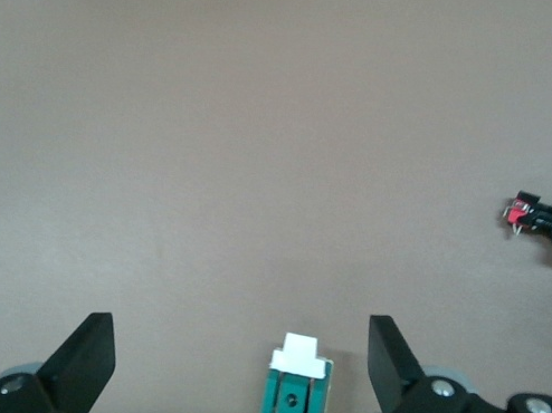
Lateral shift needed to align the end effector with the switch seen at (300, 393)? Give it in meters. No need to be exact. right by 0.03
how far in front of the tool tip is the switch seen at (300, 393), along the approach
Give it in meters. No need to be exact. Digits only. 0.13
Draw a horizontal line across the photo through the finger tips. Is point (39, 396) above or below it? below
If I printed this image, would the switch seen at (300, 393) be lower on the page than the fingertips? yes
